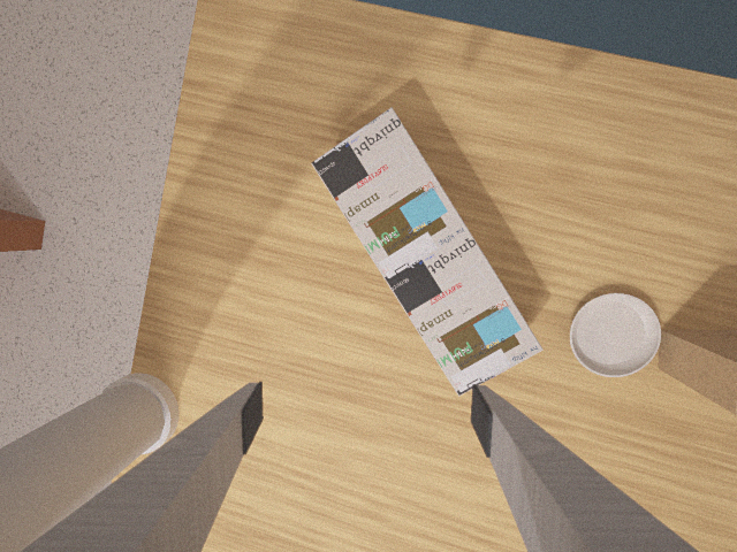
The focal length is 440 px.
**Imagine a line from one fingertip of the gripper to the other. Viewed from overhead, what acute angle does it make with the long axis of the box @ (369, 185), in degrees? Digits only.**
57

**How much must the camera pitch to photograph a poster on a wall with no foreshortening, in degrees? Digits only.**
81

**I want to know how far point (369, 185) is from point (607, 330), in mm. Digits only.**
275

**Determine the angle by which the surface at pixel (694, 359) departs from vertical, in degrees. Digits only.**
0

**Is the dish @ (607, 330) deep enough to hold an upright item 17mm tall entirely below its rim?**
no

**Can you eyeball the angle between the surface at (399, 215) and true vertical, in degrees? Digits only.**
90

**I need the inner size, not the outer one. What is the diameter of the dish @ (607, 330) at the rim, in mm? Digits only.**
79

